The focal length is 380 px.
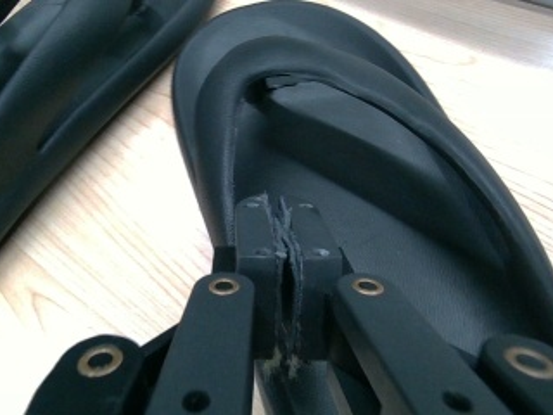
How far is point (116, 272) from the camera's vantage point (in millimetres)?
174

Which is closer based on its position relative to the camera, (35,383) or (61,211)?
(35,383)

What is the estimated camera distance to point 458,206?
0.157 meters

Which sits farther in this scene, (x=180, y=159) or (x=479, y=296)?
(x=180, y=159)

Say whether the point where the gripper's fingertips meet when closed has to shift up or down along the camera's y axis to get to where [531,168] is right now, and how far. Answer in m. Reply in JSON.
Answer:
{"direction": "up", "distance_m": 0.023}

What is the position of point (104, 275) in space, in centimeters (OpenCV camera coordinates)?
(-8.3, 3.3, 17.4)

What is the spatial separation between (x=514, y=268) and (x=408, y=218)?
0.041 m

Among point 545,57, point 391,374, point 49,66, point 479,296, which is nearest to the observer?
point 391,374

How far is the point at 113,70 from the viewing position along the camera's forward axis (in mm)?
190

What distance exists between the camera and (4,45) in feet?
0.684

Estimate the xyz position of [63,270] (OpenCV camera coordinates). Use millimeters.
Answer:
(-106, 31, 178)

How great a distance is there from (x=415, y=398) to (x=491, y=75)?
7.29 inches

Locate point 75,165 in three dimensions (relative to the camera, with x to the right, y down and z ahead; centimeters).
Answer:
(-11.3, -2.4, 20.1)

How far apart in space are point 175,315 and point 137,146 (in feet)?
0.313

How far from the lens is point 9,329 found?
17.0 centimetres

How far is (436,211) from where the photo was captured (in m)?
0.160

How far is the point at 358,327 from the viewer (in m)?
0.064

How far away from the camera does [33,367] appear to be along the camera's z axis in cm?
16.1

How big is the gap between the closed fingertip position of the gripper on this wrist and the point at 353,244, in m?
0.059

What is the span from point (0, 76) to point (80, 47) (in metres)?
0.079

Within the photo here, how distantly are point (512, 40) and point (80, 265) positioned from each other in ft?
0.788

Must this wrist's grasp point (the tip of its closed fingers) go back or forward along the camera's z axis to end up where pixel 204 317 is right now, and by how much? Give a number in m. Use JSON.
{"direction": "back", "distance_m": 0.049}

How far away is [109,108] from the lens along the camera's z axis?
0.193 meters

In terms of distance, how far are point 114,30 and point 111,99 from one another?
34 millimetres

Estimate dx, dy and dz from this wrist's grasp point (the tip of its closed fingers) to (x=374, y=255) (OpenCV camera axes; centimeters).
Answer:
(4.1, 1.3, 4.4)

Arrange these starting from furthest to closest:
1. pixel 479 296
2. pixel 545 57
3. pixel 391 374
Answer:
pixel 545 57
pixel 479 296
pixel 391 374

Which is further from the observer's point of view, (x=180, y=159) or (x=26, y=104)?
(x=180, y=159)
